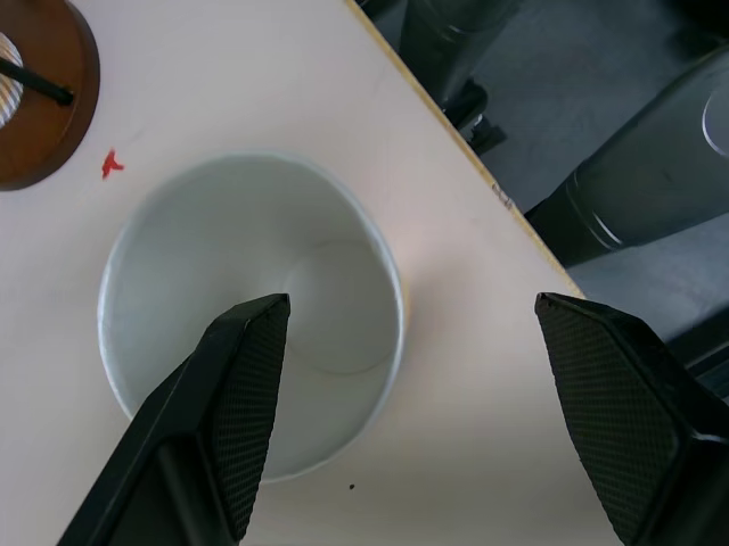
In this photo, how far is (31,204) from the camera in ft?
0.754

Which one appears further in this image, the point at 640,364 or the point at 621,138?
the point at 621,138

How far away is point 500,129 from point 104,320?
934 mm

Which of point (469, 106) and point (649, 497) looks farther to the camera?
point (469, 106)

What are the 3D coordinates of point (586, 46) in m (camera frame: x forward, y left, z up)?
(0.876, -0.437, 0.452)

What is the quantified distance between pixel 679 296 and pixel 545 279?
33.66 inches

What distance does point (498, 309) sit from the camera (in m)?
0.181

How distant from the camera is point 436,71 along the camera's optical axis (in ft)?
1.637

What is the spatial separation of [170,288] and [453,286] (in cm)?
10.9

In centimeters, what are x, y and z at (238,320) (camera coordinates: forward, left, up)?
(8.1, 2.3, -0.8)

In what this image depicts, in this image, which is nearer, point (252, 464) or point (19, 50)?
point (252, 464)

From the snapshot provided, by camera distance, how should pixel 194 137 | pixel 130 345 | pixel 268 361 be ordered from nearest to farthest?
pixel 268 361, pixel 130 345, pixel 194 137

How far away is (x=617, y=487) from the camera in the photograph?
72 mm

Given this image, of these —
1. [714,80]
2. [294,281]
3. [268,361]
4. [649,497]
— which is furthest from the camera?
[714,80]

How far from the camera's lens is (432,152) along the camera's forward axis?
0.618 ft

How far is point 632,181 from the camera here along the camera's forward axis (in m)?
0.327

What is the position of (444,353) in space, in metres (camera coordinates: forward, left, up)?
(0.184, -0.033, -0.032)

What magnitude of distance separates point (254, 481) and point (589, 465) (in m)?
0.061

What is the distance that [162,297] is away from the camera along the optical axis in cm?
12.2

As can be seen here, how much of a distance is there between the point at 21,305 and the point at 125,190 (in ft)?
0.274

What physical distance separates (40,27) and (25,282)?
0.125 m

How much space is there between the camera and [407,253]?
18.9cm

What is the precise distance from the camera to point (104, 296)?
0.347 ft
